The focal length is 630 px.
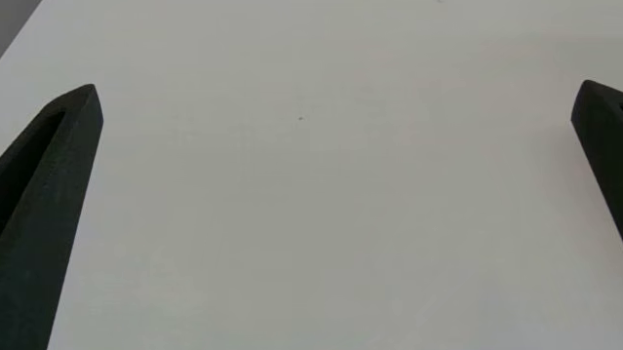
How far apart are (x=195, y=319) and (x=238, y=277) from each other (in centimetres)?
3.5

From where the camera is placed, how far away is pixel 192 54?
0.509 metres

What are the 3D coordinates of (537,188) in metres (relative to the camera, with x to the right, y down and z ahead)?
(0.153, 0.009, 0.431)

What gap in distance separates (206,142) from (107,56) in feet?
0.432

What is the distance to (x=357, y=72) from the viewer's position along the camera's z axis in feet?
1.669

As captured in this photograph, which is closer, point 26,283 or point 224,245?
point 26,283

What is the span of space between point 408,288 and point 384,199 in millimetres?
68

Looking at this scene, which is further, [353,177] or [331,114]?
[331,114]

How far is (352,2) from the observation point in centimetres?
59.0

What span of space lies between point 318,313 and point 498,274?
11.2 cm

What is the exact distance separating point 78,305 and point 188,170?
115mm

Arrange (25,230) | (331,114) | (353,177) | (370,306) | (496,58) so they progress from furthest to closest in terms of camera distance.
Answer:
(496,58), (331,114), (353,177), (370,306), (25,230)

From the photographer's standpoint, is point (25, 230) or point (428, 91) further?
point (428, 91)

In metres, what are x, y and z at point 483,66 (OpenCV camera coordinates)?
(0.146, -0.093, 0.533)

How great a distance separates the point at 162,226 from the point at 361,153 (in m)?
0.146

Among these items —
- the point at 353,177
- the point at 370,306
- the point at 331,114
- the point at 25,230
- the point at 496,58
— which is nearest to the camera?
the point at 25,230

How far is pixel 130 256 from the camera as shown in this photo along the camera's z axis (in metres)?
0.362

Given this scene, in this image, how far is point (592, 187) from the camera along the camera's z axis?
17.25 inches

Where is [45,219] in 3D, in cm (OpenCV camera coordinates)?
(-3.8, 0.6, 8.9)

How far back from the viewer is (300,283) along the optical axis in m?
0.360

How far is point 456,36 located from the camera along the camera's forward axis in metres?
0.563

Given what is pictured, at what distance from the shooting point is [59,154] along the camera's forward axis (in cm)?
9.6

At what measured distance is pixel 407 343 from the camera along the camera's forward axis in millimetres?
339
